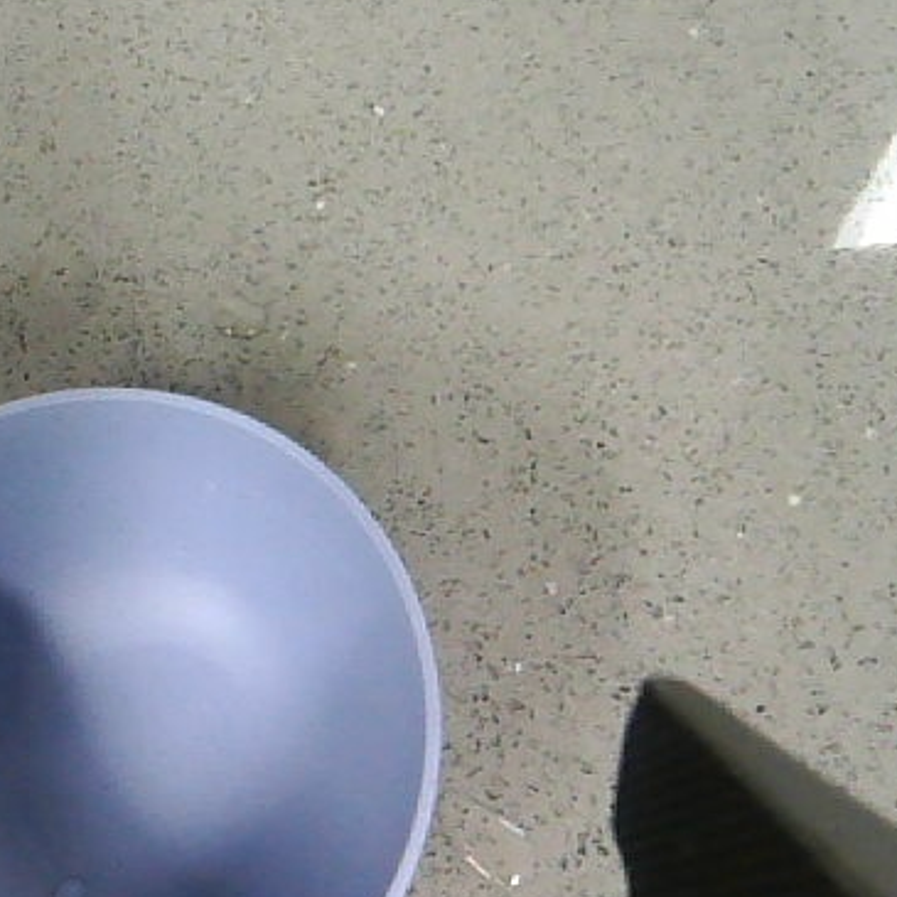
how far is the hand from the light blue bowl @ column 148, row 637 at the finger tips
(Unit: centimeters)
~20.4 centimeters
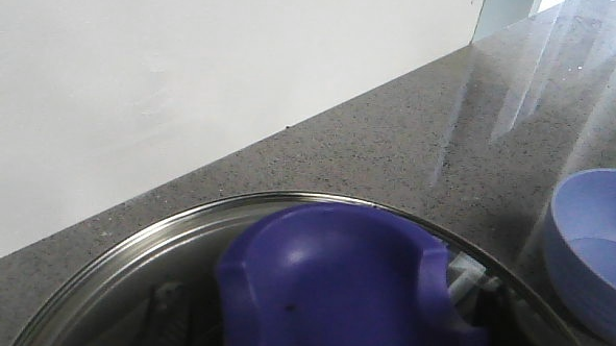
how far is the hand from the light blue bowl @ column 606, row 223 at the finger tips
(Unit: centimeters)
~34.6 centimeters
